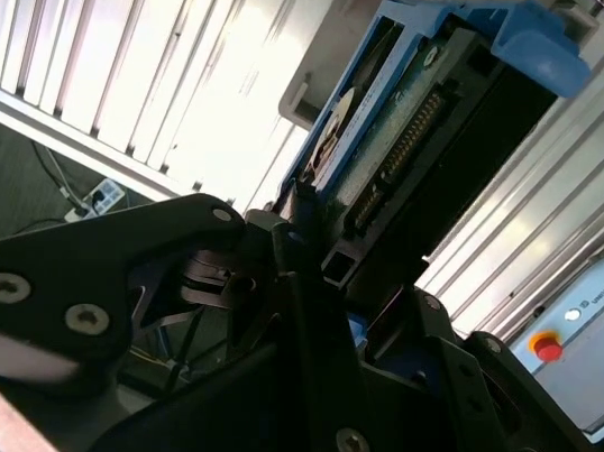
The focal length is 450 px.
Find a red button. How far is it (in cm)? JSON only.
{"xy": [546, 348], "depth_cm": 52.6}
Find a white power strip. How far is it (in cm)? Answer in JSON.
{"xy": [112, 192], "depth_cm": 139.3}
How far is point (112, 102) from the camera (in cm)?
45.6
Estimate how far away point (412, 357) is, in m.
0.111
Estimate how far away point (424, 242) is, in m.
0.118
